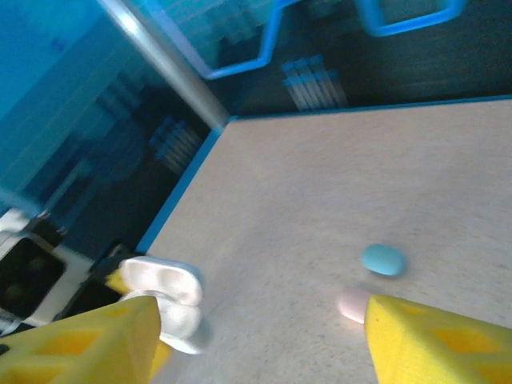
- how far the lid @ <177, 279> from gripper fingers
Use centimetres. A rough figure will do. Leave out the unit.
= 10
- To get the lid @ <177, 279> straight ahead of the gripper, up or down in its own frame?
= down
